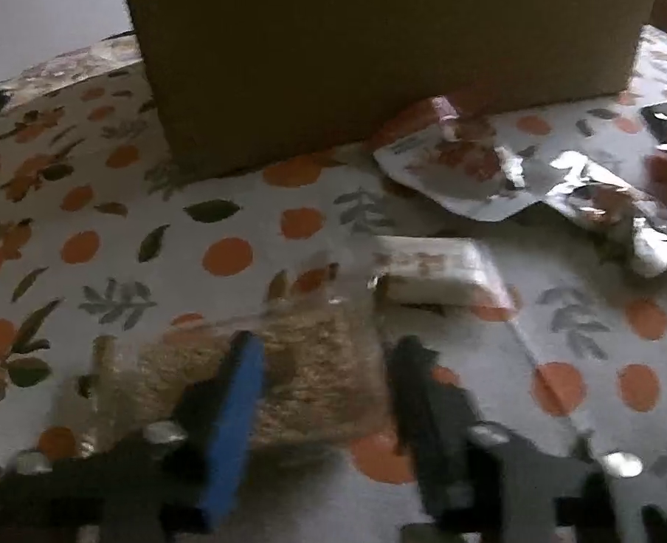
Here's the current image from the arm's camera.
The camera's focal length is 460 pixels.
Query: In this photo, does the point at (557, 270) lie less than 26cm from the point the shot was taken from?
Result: yes
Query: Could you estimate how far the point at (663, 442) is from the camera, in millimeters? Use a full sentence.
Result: The point at (663, 442) sits 118mm from the camera.
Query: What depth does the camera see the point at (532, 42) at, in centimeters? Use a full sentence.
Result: Seen from the camera, the point at (532, 42) lies at a depth of 20.8cm.
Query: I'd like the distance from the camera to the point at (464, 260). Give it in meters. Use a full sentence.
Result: From the viewpoint of this photo, the point at (464, 260) is 0.158m away.
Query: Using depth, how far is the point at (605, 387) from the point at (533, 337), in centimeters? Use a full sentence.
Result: A string stretched from the point at (605, 387) to the point at (533, 337) would measure 3.4cm.
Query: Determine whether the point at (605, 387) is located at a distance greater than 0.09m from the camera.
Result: yes
